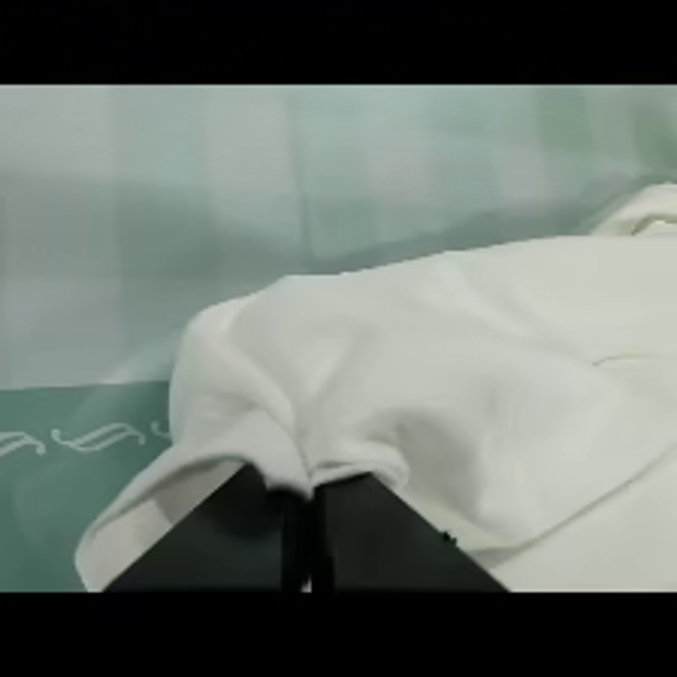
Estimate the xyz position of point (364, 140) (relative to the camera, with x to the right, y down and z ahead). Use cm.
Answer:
(2.2, -9.6, 33.4)

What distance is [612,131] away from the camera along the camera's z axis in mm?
424

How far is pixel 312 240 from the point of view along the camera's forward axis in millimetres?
308

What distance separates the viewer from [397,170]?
33.9cm

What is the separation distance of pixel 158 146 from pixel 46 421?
0.376 feet

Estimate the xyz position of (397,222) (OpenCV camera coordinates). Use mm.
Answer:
(37, -59, 333)

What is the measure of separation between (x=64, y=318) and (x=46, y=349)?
1.3 cm

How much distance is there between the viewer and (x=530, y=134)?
0.390 m

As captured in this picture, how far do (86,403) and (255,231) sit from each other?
0.098 metres

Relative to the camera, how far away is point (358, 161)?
32.9cm

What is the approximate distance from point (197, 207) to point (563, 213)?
0.208m

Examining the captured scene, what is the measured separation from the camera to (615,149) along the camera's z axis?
42.2 cm

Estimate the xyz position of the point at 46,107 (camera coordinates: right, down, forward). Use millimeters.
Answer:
(-98, -89, 265)

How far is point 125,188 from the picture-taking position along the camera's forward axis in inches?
10.73

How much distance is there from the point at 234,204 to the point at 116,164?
0.048 meters

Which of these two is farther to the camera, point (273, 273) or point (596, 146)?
point (596, 146)

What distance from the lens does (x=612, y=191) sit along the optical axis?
16.25 inches

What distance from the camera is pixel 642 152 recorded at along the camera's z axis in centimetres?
43.4

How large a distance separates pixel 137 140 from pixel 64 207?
0.134ft
